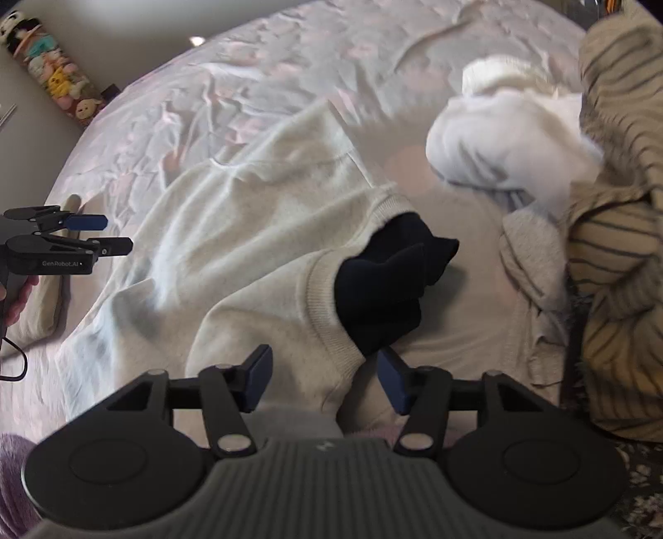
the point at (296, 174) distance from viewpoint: 31.2 cm
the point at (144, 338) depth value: 26.1 cm
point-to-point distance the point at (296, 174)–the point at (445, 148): 15.9 cm
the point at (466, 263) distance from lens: 27.1 cm
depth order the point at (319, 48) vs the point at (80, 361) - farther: the point at (319, 48)
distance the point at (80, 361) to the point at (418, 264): 40.5 cm
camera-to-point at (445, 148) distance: 28.3 cm
